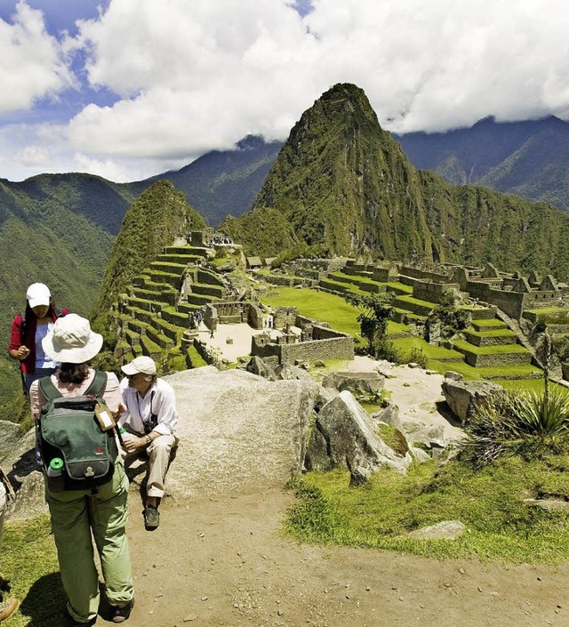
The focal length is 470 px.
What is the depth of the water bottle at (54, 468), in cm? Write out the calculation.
Endpoints: (55, 457), (55, 477)
Physical size: about 15.3 cm
Size in pixels = 477 - 457 = 20 px
Depth = focal length * physical size / size in pixels = 470 * 15.3 / 20 = 359.6 cm
